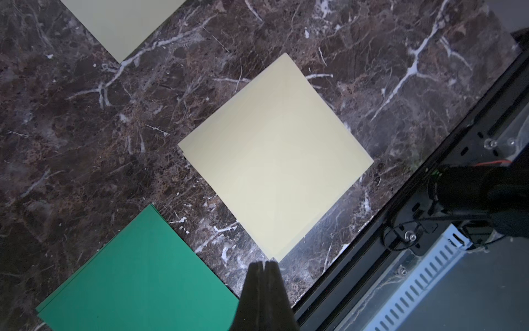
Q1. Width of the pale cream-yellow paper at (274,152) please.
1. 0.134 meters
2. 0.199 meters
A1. 2

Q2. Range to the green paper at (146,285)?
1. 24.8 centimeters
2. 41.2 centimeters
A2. 1

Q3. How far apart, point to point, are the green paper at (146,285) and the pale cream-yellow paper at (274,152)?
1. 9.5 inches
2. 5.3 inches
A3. 1

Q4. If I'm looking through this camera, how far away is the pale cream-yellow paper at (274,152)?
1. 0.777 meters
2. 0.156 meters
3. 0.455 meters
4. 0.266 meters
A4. 4

